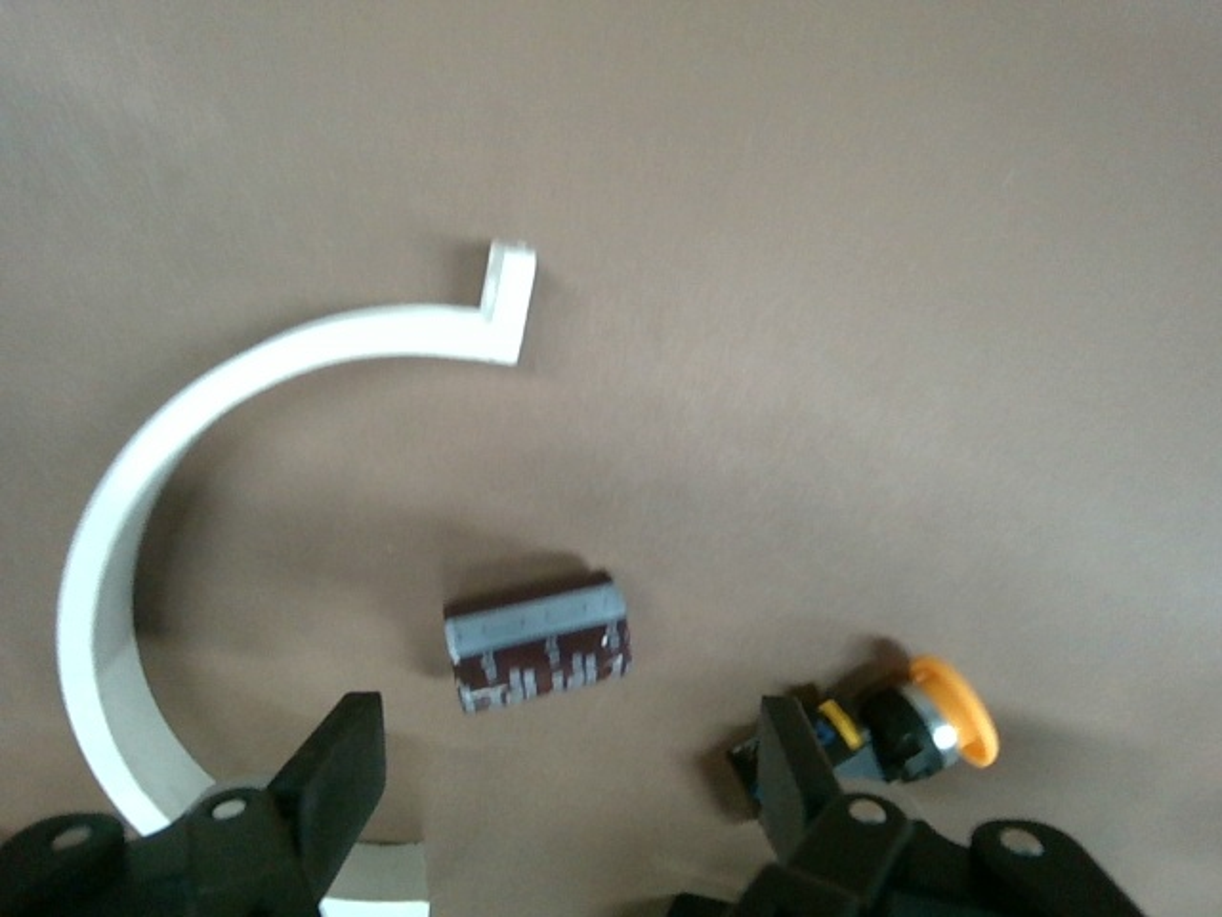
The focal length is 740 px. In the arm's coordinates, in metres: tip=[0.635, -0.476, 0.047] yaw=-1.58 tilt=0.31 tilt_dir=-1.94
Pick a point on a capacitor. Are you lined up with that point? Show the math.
Capacitor: pixel (541, 640)
Going straight down, the gripper lands at: (545, 689)
Error right in the picture ≈ 0.000 m
Error up in the picture ≈ 0.014 m
Picture right, in the arm's axes = (cos(yaw), sin(yaw)) = (cos(-1.58), sin(-1.58)) = (-0.009, -1.000)
Picture up, in the arm's axes = (-sin(yaw), cos(yaw)) = (1.000, -0.009)
Move = error right · picture right + error up · picture up = 0.000 · (-0.009, -1.000) + 0.014 · (1.000, -0.009) = (0.014, 0.000) m
Goal = tip + move = (0.635, -0.476) + (0.014, 0.000) = (0.649, -0.476) m
Distance to move = √(0.014² + 0.000²) = 0.014 m
Lined up (within 0.02 m)? 0.014 < 0.02, so yes
